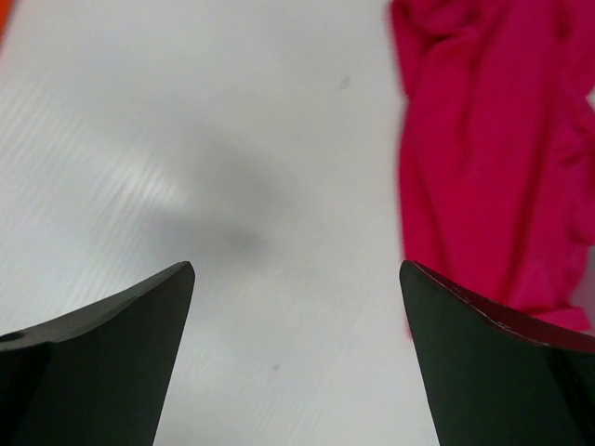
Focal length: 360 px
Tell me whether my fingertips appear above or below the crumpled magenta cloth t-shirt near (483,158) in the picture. The fingertips appear below the crumpled magenta cloth t-shirt near (483,158) in the picture.
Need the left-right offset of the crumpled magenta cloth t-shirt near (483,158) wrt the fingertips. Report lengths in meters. Roughly 0.163 meters to the right for the crumpled magenta cloth t-shirt near (483,158).
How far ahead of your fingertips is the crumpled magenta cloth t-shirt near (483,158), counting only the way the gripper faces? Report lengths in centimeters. Close to 16.5 centimeters.
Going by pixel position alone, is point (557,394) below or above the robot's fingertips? Point (557,394) appears below the robot's fingertips in the camera image.
